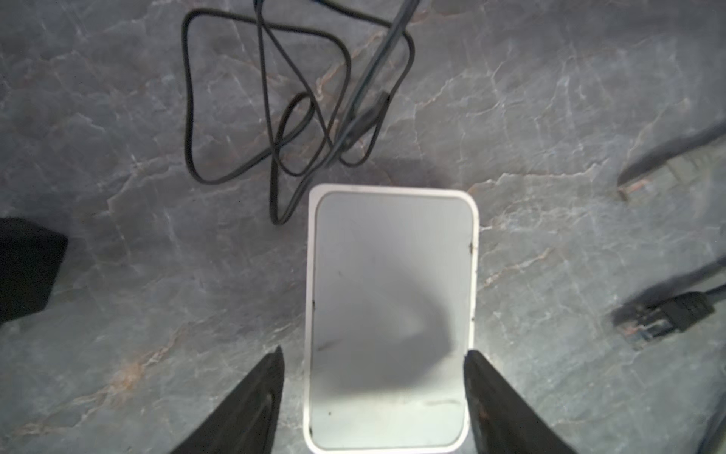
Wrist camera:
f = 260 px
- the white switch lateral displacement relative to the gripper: right: 0.4 in
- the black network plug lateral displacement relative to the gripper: right: 6.0 in
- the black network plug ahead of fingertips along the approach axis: 1.3 in
